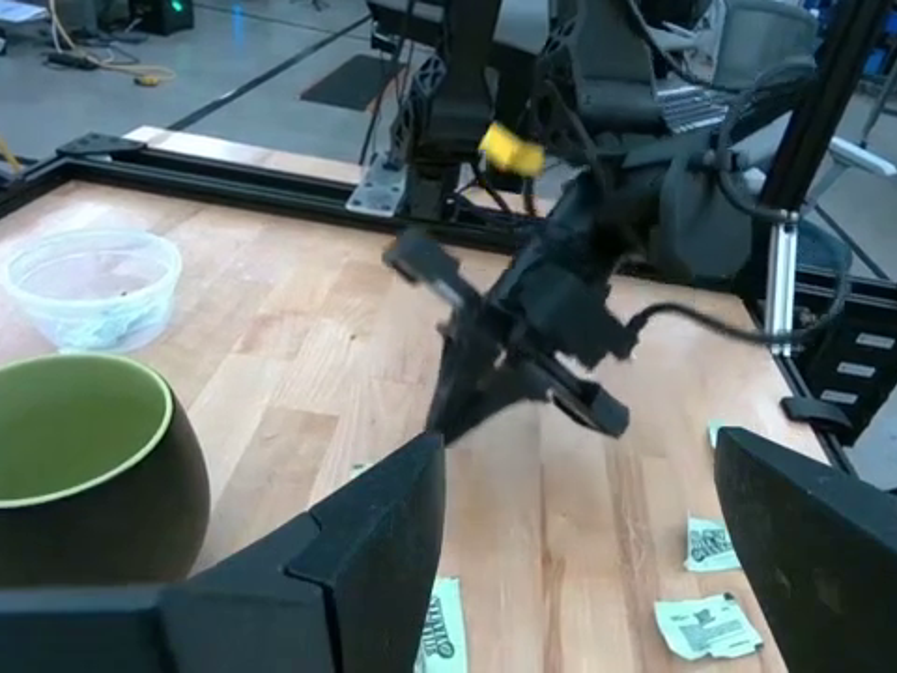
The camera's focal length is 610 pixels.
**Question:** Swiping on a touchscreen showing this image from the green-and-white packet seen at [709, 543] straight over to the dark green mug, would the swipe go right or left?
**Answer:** left

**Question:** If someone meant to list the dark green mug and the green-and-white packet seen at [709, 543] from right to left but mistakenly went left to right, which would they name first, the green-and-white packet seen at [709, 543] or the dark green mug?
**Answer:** the dark green mug

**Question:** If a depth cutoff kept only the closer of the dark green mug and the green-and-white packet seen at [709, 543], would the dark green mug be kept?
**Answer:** yes

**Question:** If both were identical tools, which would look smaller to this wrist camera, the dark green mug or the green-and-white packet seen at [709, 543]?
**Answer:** the green-and-white packet

